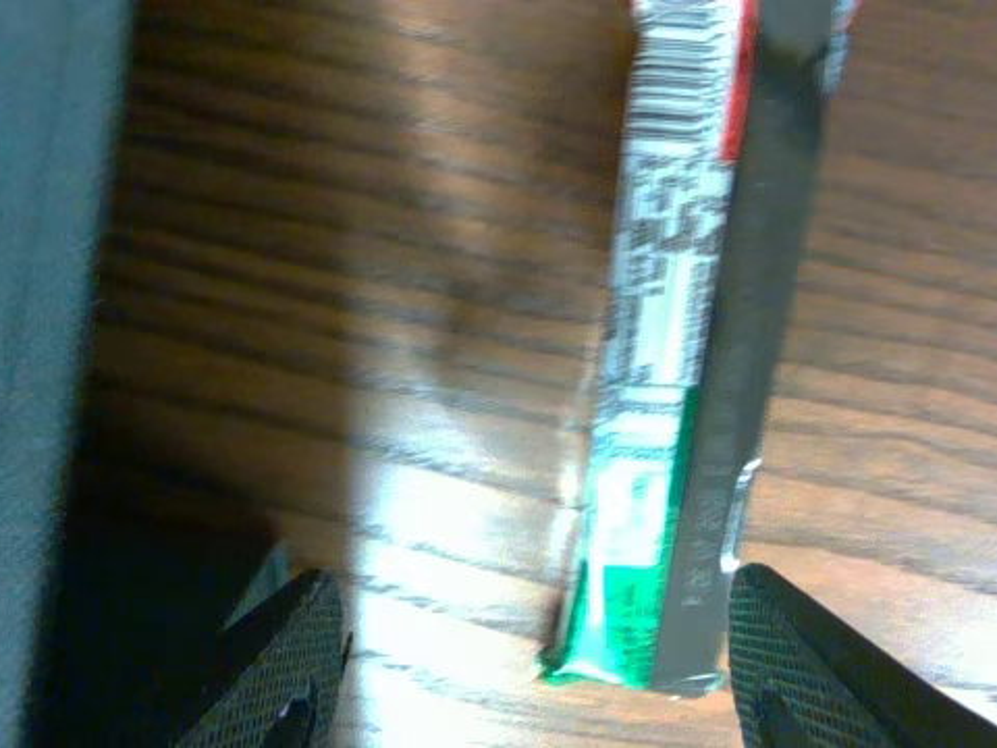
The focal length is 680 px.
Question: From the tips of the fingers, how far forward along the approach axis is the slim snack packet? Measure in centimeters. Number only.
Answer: 3.1

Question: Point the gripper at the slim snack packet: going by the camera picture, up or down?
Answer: up

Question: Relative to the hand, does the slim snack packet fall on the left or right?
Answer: right

